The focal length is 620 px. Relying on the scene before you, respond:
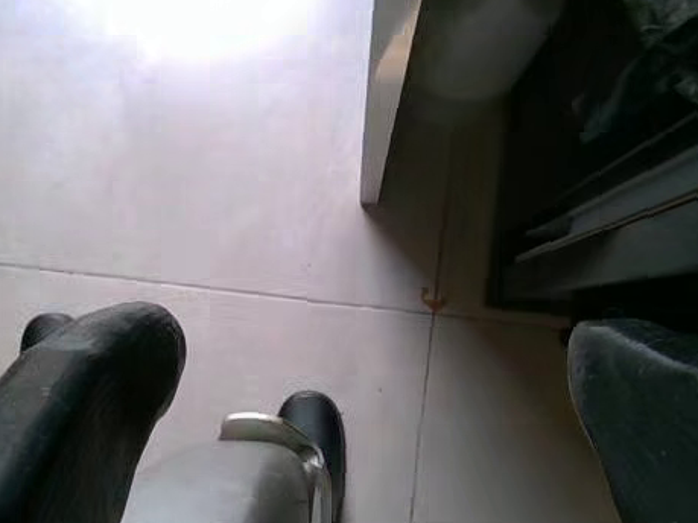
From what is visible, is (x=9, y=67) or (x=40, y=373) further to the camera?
(x=9, y=67)

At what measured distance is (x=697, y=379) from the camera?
0.239 ft

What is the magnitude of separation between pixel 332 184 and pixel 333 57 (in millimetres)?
140

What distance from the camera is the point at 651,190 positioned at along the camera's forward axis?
0.320 metres

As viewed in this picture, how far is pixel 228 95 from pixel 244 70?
31mm

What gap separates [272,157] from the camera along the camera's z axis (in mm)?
678

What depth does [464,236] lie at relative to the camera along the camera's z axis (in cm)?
66.8

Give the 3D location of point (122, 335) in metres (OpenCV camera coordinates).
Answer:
(-0.031, 0.010, 0.082)

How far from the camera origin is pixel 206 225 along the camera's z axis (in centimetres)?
67.2

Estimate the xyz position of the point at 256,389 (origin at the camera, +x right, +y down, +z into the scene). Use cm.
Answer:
(-10.1, 14.0, 66.1)

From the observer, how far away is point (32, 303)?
661mm

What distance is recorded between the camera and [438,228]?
26.36 inches

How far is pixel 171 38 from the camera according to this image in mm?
685

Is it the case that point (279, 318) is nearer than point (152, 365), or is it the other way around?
point (152, 365)

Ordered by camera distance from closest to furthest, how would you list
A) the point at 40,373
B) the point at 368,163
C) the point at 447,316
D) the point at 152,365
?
the point at 40,373 < the point at 152,365 < the point at 368,163 < the point at 447,316

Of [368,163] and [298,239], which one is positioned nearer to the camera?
[368,163]

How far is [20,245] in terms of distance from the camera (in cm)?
66.4

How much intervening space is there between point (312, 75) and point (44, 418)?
0.660 m

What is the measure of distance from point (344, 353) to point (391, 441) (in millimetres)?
106

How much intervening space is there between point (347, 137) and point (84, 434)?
0.633 meters

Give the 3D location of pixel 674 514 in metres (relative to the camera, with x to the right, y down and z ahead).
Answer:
(0.039, 0.030, 0.075)

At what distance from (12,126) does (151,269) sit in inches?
8.83

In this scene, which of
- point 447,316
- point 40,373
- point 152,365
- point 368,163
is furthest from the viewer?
point 447,316
